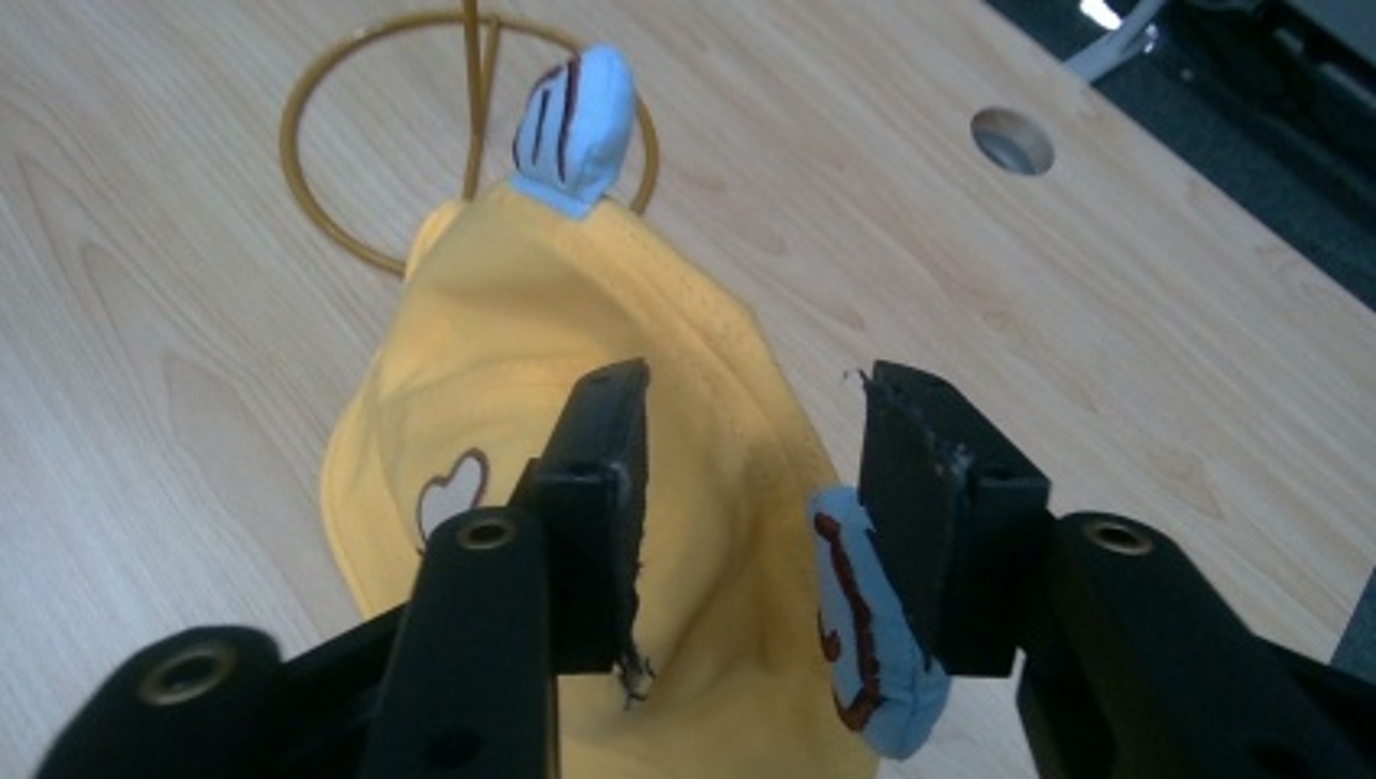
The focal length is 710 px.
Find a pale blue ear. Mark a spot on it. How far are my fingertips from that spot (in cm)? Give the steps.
Where the fingertips would meet: pixel (742, 430), depth ≈ 11.2 cm
Pale blue ear: pixel (569, 144), depth ≈ 14.2 cm
Ahead = object depth − fingertip depth = 14.2 − 11.2 = 3.0 cm
Right of the fingertips ≈ -3.2 cm
Down from the fingertips ≈ -5.6 cm
Total distance = √(ahead² + right² + down²) = √(3.0² + (-3.2)² + (-5.6)²) = 7.1 cm
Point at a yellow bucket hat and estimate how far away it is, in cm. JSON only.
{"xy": [423, 449], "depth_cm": 17.9}
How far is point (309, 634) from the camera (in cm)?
22.0
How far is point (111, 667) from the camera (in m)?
0.21
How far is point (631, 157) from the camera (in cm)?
32.8
